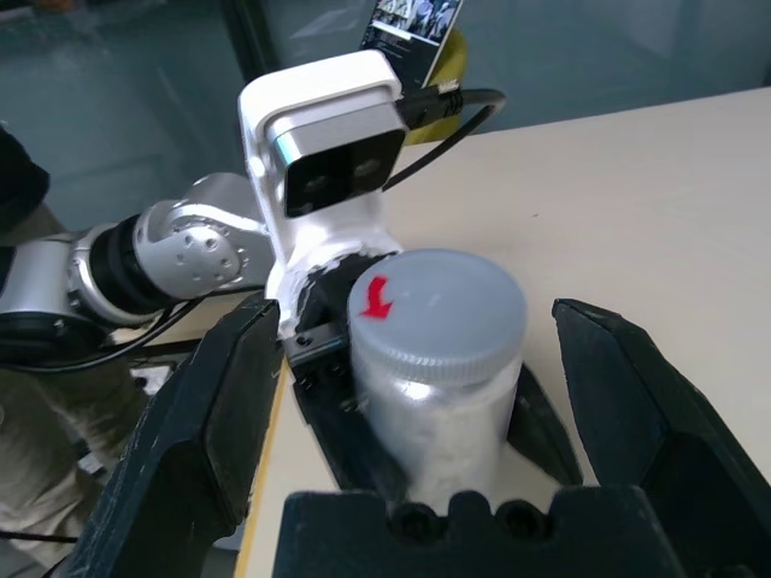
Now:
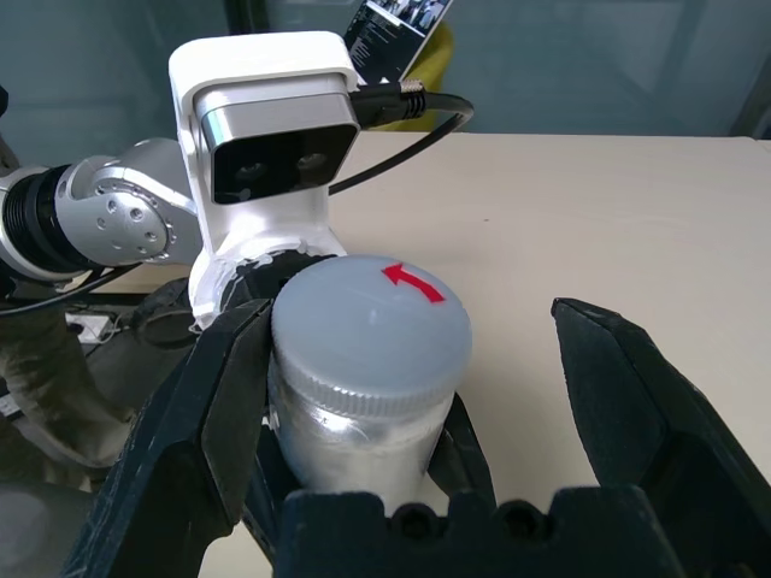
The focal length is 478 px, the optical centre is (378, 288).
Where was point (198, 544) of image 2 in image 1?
on the gripper
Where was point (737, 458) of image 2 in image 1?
on the gripper
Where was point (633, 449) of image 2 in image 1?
on the gripper
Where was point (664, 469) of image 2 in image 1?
on the gripper
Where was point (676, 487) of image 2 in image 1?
on the gripper
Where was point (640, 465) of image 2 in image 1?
on the gripper
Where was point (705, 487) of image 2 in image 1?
on the gripper
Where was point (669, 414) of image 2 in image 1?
on the gripper
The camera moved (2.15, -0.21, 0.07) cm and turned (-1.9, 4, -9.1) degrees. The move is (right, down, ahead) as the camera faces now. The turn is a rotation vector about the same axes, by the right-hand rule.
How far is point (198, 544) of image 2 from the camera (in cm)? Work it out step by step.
Same point in image 1: it moves with the camera, so can't triangulate
Estimated depth ≈ 7.8 cm
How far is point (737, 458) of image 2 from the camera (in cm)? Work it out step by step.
Same point in image 1: it moves with the camera, so can't triangulate
Estimated depth ≈ 7.0 cm
